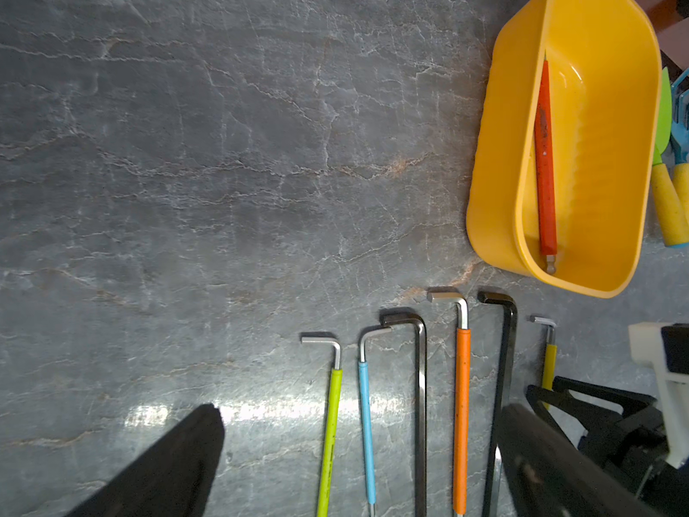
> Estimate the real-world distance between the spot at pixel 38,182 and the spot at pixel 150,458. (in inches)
6.6
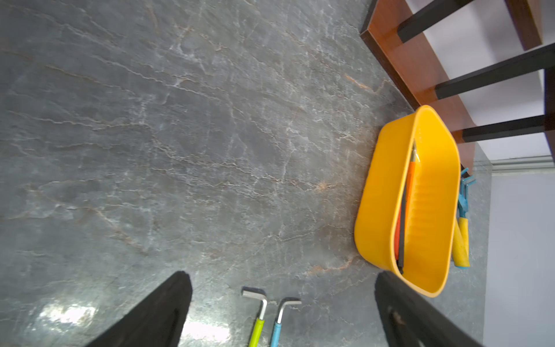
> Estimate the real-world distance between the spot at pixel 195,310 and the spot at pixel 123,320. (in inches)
5.3
